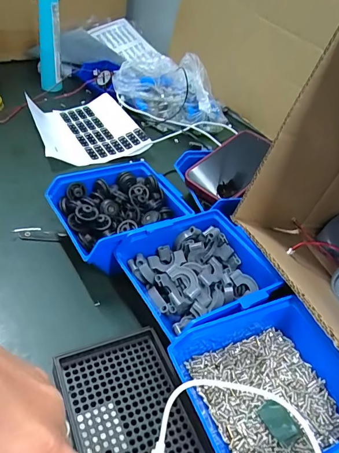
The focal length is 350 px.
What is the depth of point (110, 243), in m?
0.380
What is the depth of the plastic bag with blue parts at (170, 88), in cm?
66.6
